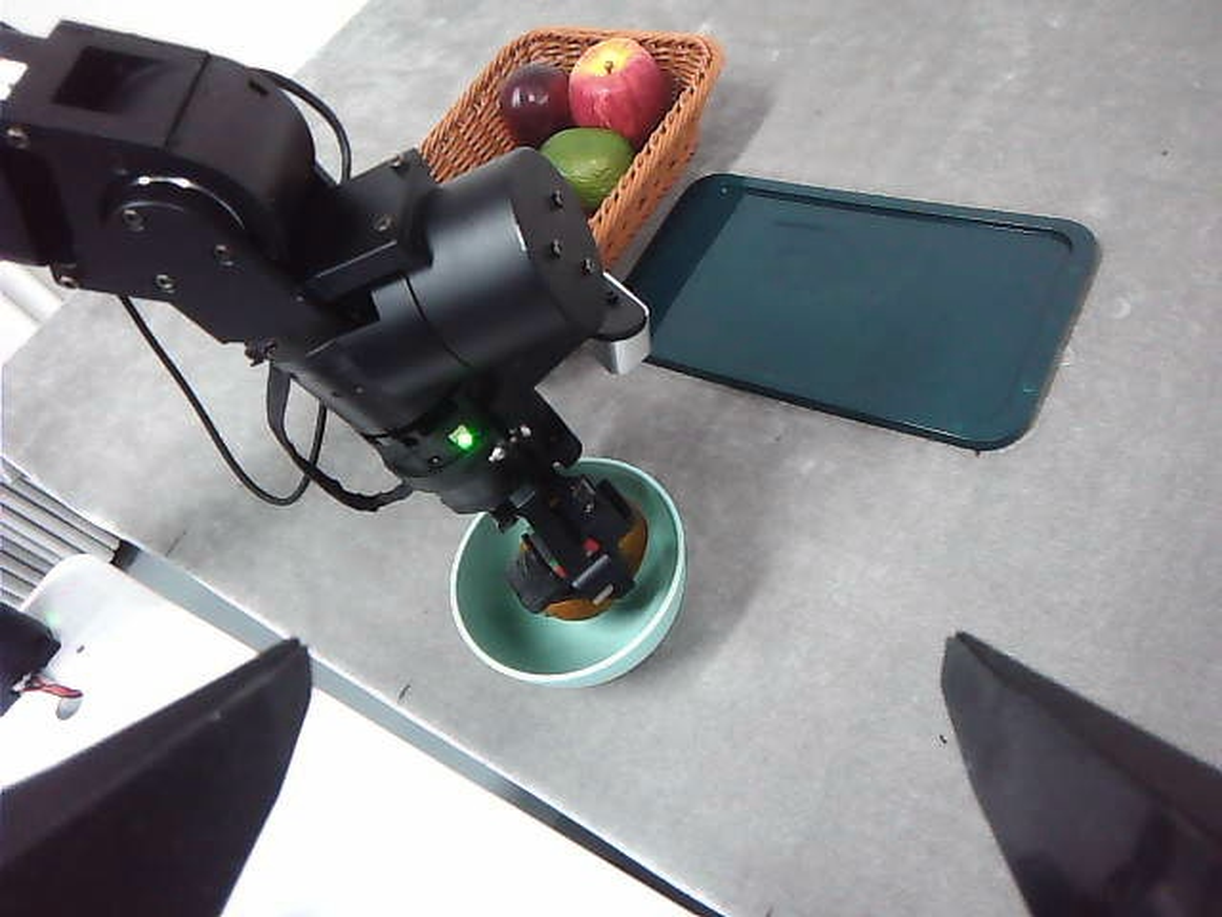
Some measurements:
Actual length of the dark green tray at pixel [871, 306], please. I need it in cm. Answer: 26.9 cm.
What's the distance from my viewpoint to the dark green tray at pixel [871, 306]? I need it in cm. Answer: 51.3 cm.
